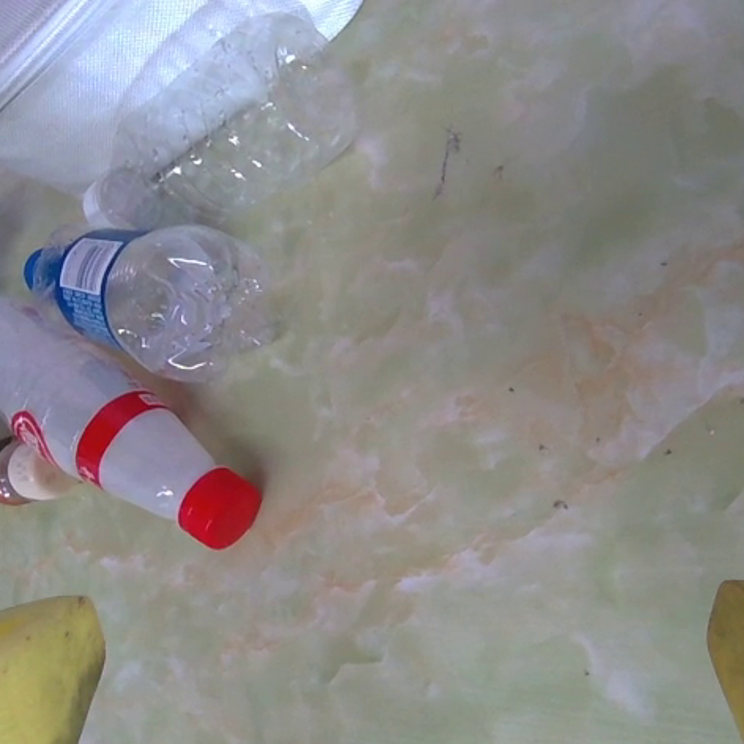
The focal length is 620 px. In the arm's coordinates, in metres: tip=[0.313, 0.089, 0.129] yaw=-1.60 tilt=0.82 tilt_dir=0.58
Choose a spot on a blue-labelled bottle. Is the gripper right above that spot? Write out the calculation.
Blue-labelled bottle: pixel (161, 297)
Spot straight below the gripper: (600, 559)
Gap right in the image: about -0.143 m
Gap up in the image: about 0.099 m
Image right, in the arm's axes = (cos(yaw), sin(yaw)) = (cos(-1.60), sin(-1.60)) = (-0.029, -1.000)
Image up, in the arm's axes = (-sin(yaw), cos(yaw)) = (1.000, -0.029)
Move = gap right * image right + gap up * image up = -0.143 * (-0.029, -1.000) + 0.099 * (1.000, -0.029) = (0.103, 0.140) m
Goal = tip + move = (0.313, 0.089) + (0.103, 0.140) = (0.416, 0.229) m
Length of the move = sqrt(0.103^2 + 0.140^2) = 0.174 m
Lined up (within 0.02 m)? 0.174 >= 0.02, so no
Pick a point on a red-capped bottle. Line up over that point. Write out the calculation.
Red-capped bottle: pixel (104, 434)
Spot straight below the gripper: (600, 559)
Gap right in the image: about -0.190 m
Gap up in the image: about 0.050 m
Image right, in the arm's axes = (cos(yaw), sin(yaw)) = (cos(-1.60), sin(-1.60)) = (-0.029, -1.000)
Image up, in the arm's axes = (-sin(yaw), cos(yaw)) = (1.000, -0.029)
Move = gap right * image right + gap up * image up = -0.190 * (-0.029, -1.000) + 0.050 * (1.000, -0.029) = (0.056, 0.189) m
Goal = tip + move = (0.313, 0.089) + (0.056, 0.189) = (0.369, 0.278) m
Length of the move = sqrt(0.056^2 + 0.189^2) = 0.197 m
Lined up already (within 0.02 m)? 0.197 >= 0.02, so no
